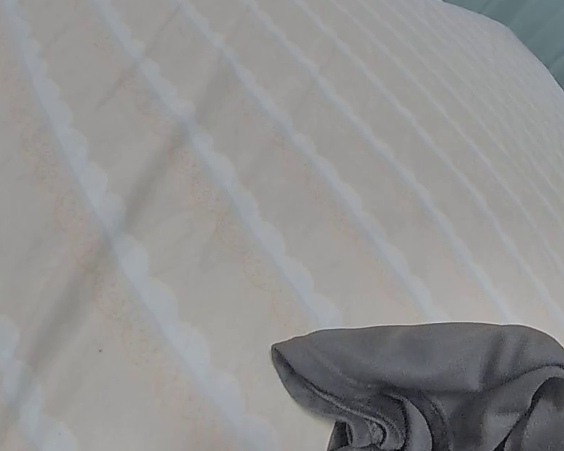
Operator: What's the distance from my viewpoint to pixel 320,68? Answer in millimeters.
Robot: Approximately 378 millimeters.
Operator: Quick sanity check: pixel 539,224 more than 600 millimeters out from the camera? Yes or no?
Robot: No.
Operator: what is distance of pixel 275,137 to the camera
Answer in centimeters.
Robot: Approximately 29.4 centimeters.
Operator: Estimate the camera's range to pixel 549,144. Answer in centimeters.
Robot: Approximately 56.9 centimeters.
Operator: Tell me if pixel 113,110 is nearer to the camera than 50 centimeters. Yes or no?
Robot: Yes.
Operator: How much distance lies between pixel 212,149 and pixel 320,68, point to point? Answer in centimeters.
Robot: Approximately 17.4 centimeters.
